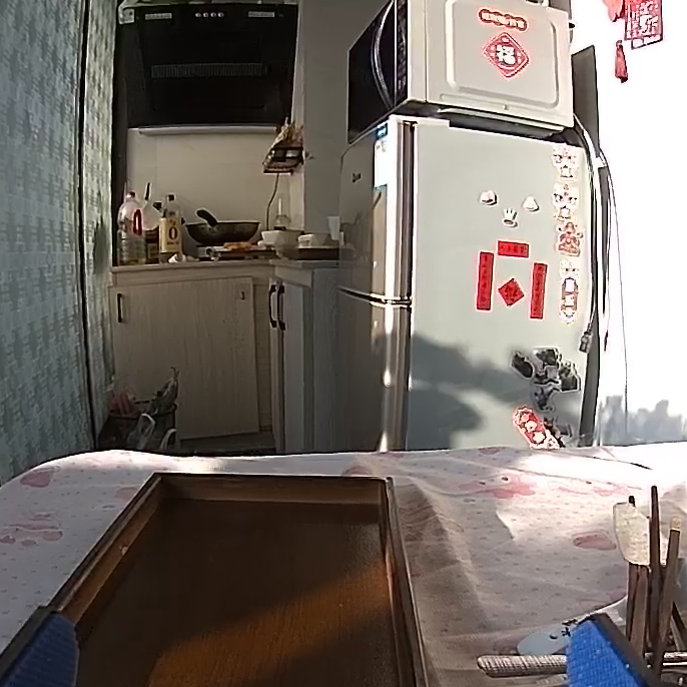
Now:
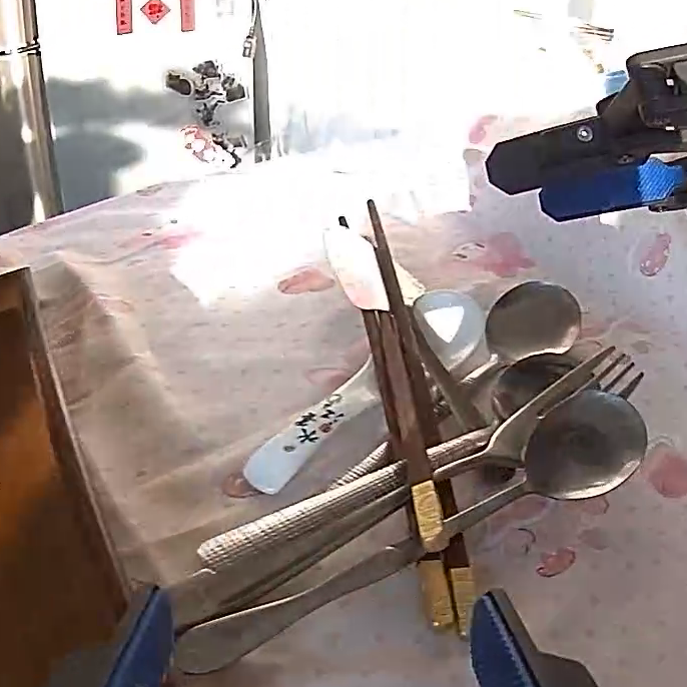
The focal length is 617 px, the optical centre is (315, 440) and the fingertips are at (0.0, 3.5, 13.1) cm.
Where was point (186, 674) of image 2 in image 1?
out of view
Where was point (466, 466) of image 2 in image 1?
[671, 671]
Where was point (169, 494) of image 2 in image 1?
[461, 647]
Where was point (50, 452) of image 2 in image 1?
[388, 596]
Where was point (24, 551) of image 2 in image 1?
[350, 645]
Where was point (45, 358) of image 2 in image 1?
[399, 540]
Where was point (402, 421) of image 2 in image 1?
[634, 635]
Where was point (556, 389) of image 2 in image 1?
out of view
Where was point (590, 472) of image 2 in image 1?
out of view
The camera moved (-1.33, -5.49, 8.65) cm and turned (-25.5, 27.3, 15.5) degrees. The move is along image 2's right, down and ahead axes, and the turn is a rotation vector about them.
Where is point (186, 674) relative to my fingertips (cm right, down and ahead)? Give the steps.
Match in image 1: out of view, so can't triangulate
Depth: about 16.4 cm
Right of the camera: about -3.7 cm
Down from the camera: about 6.7 cm
From the fingertips = (right, down, depth) - fingertips = (-3.7, 6.7, 16.4) - (0.0, 3.5, 13.1) = (-3.7, 3.2, 3.3) cm
Between the fingers? no
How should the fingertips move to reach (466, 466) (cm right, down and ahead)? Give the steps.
Match in image 1: (671, 671)
Lens distortion: too large to triangulate
Depth: about 20.5 cm
Right of the camera = (x - centre x) * depth / focal length = (466 - 315) * 20.5 / 617 = 5.0 cm
Down from the camera = (y - centre y) * depth / focal length = (466 - 440) * 20.5 / 617 = 0.9 cm
From the fingertips = (right, down, depth) - fingertips = (5.0, 0.9, 20.5) - (0.0, 3.5, 13.1) = (5.0, -2.6, 7.4) cm
Between the fingers? no
